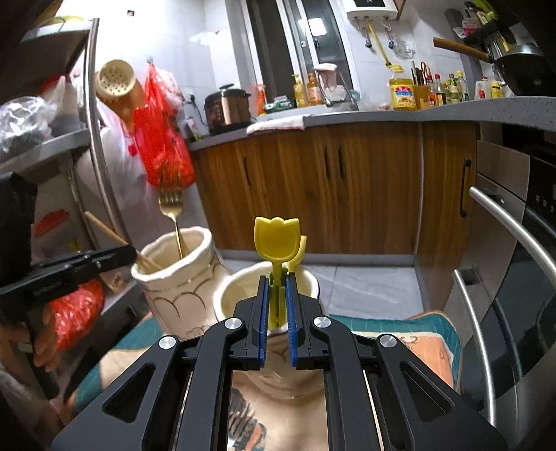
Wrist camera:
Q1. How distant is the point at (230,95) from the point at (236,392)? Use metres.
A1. Approximately 1.270 m.

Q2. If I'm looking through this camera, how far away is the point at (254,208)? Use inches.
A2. It's about 44.9 in away.

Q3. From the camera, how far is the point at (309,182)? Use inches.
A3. I'd estimate 38.4 in.

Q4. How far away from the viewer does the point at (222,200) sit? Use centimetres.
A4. I'd estimate 118.8 cm.

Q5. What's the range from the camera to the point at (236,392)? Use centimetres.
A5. It's roughly 17.7 cm from the lens.

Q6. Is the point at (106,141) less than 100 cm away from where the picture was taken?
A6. yes

